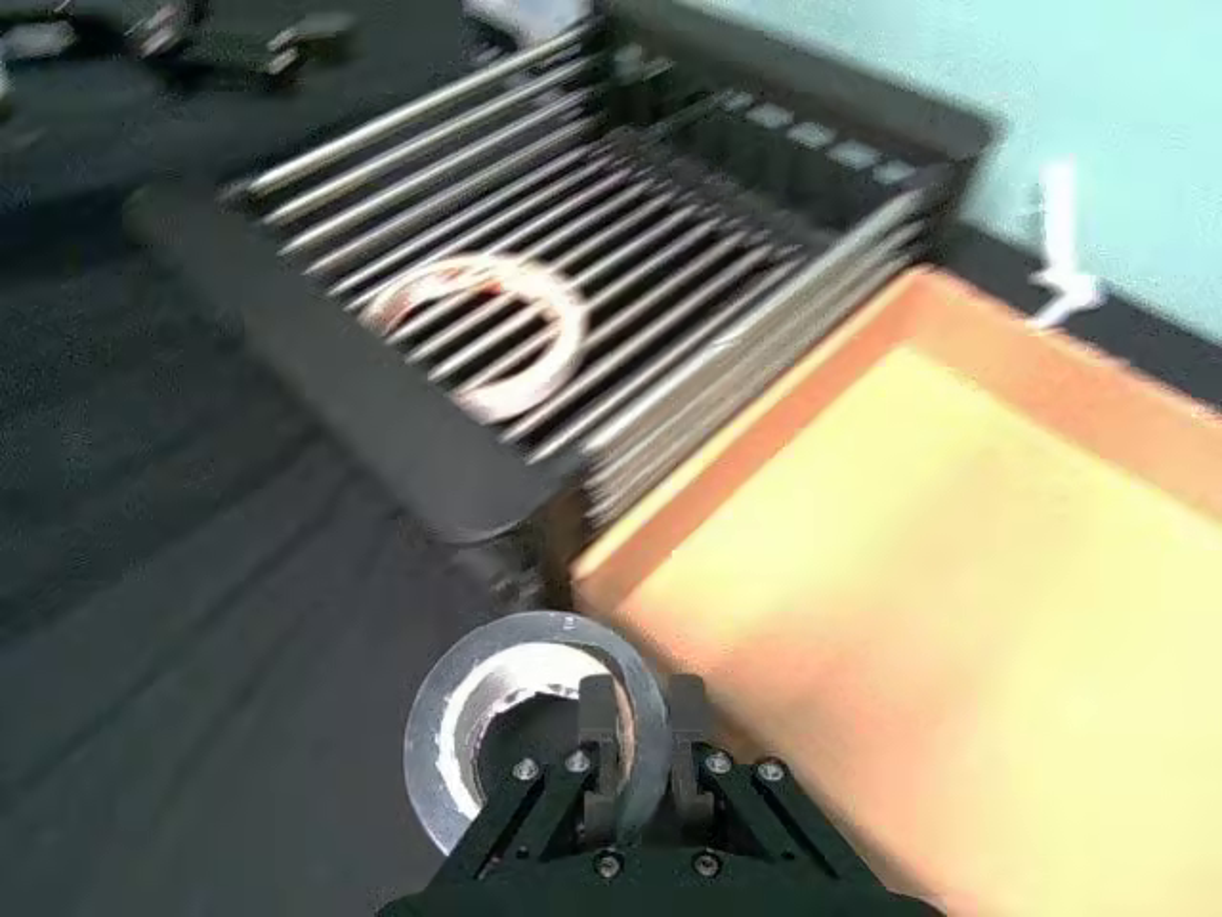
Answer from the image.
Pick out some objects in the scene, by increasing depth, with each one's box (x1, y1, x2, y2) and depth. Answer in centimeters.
1. orange tray: [573, 269, 1222, 917], 26.7 cm
2. white plastic clip: [1029, 160, 1106, 329], 33.9 cm
3. black dish rack: [130, 0, 991, 608], 37.8 cm

